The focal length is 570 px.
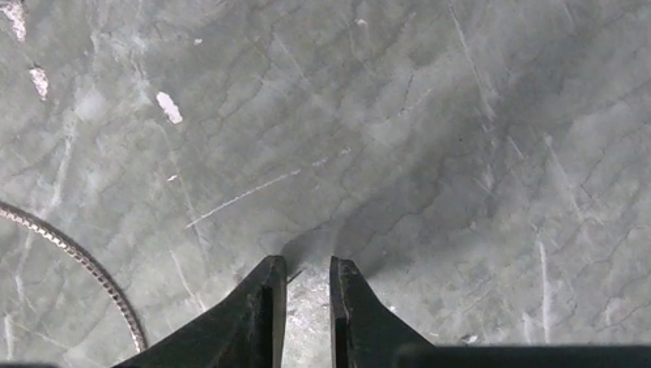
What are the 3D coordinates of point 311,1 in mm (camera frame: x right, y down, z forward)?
(-3, -40, 127)

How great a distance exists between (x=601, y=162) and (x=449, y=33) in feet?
0.162

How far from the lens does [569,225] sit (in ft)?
0.469

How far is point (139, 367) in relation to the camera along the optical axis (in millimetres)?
79

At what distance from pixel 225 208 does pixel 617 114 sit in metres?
0.098

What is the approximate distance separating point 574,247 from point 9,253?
0.498ft

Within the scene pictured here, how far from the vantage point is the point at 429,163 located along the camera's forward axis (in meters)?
0.139

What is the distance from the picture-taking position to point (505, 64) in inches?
5.11

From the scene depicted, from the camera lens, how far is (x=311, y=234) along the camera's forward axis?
148 mm

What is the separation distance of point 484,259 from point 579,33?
59mm

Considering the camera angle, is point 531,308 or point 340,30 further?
point 531,308

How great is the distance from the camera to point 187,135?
0.140 meters

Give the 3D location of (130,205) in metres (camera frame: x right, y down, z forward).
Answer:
(-0.051, 0.006, 0.148)

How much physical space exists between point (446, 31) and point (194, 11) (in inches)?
2.25

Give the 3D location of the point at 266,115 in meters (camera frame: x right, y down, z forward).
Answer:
(-0.014, -0.016, 0.137)

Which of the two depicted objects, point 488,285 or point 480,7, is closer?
point 480,7

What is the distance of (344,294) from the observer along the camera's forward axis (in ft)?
0.371

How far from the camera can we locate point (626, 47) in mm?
127

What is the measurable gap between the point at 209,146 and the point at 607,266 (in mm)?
107

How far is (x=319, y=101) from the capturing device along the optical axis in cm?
13.5
